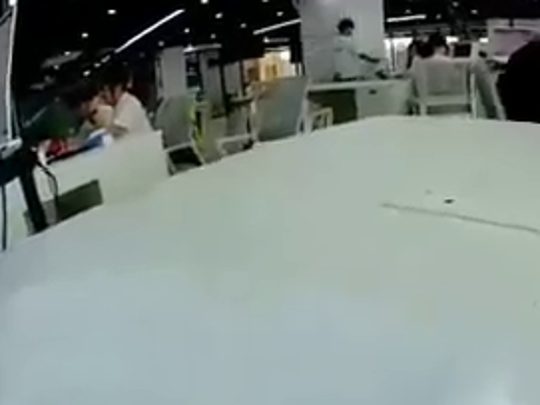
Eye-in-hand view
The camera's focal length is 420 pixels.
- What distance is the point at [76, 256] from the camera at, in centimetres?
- Roughly 44.3 centimetres.
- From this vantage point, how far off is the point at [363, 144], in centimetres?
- Roughly 70.8 centimetres.
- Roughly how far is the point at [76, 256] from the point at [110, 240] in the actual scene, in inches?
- Roughly 1.8 inches.
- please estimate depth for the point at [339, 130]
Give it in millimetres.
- Roughly 902 millimetres.
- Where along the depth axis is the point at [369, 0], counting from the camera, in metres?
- Roughly 5.414 metres.
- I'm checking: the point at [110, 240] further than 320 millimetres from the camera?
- Yes.
